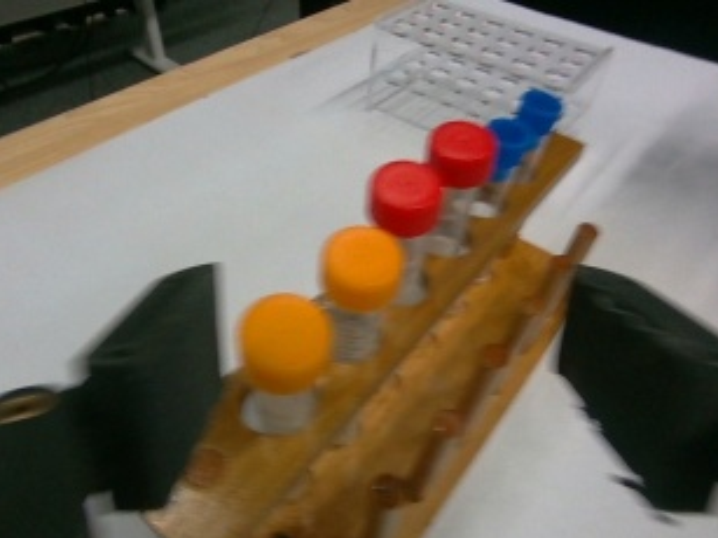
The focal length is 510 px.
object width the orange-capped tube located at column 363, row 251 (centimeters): 1.7
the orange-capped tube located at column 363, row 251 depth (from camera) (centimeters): 12.6
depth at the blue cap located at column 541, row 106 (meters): 0.197
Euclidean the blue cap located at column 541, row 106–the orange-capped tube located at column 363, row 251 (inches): 4.6
